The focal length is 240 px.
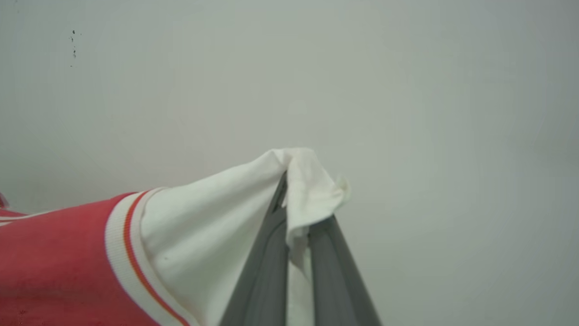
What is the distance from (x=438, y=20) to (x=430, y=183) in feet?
0.743

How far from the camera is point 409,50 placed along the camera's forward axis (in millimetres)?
315

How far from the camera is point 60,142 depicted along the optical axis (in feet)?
1.144

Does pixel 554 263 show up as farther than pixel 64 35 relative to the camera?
Yes

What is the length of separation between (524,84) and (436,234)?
248 millimetres

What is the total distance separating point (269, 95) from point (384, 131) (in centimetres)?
17.1

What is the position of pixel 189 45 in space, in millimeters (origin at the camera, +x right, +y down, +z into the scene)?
(-136, -160, 321)

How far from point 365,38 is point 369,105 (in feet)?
0.294

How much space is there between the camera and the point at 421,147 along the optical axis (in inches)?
13.40

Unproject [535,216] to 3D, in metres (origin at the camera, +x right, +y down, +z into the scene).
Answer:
(0.386, 0.084, 0.345)

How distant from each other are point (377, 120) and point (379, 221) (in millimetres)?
156

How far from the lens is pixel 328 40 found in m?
0.316

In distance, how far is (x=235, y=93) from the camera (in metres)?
0.333

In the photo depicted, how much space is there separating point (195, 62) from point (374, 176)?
301mm

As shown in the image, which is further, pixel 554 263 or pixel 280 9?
pixel 554 263

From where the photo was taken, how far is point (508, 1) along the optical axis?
286 mm

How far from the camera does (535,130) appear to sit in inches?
12.31

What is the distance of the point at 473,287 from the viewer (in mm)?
386

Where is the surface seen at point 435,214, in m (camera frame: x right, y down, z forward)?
(0.227, 0.080, 0.360)

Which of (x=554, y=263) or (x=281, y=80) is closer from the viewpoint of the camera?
(x=281, y=80)

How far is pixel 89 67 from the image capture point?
0.329 meters
